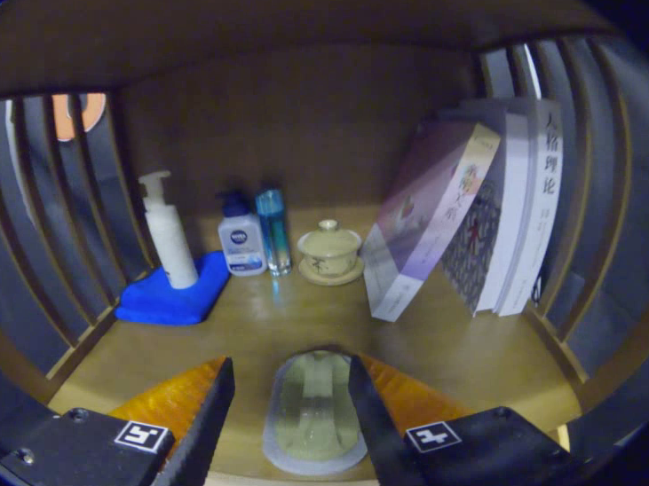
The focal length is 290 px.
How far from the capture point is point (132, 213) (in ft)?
1.24

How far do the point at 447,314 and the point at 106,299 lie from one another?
44.0cm

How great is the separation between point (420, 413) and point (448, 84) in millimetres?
428

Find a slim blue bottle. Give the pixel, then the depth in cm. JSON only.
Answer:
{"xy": [273, 231], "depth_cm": 38.8}

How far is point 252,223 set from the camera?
1.235 ft

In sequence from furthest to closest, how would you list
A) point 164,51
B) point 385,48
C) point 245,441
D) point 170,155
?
point 170,155 → point 385,48 → point 164,51 → point 245,441

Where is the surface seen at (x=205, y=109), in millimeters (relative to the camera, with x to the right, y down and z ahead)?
(-161, -218, 334)

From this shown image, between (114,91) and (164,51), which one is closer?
(164,51)

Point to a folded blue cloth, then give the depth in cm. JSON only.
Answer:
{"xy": [171, 300], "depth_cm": 31.8}

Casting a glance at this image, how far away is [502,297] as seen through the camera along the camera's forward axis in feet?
0.90

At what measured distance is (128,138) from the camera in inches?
13.45

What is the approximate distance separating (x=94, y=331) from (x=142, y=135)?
33.5cm

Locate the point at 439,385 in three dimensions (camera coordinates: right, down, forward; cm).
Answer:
(10.7, 14.3, 20.9)

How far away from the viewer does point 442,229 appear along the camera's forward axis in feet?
0.81

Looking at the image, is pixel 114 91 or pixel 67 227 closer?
pixel 67 227

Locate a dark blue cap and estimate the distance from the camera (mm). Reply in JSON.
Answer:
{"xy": [235, 205], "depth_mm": 368}

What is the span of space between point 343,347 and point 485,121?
29.4 cm

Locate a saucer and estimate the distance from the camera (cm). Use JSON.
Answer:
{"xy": [320, 279], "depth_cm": 36.9}

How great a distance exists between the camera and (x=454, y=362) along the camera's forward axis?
23.3 centimetres

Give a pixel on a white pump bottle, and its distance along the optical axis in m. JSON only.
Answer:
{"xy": [167, 231], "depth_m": 0.333}

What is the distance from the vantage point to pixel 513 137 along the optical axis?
7.75 inches

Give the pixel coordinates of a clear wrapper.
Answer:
(314, 411)

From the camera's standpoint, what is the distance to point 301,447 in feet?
0.42
